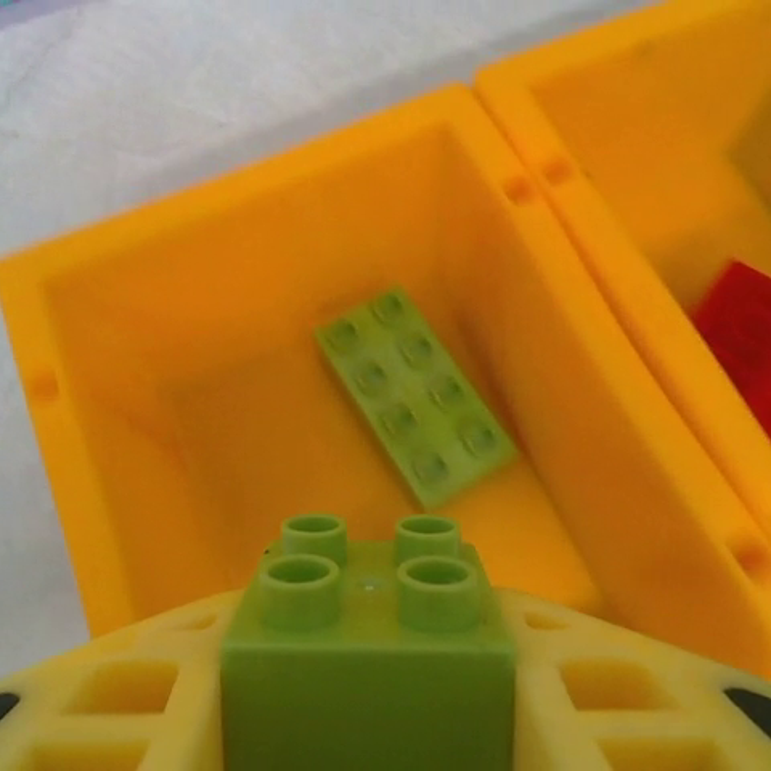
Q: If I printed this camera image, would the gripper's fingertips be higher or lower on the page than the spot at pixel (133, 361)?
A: In the camera image, the gripper's fingertips appear lower than the spot at pixel (133, 361).
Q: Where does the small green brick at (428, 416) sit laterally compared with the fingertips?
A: Roughly 18 millimetres to the right.
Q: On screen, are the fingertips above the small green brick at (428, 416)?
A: No.
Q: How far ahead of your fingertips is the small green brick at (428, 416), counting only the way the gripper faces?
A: Estimated 92 millimetres.
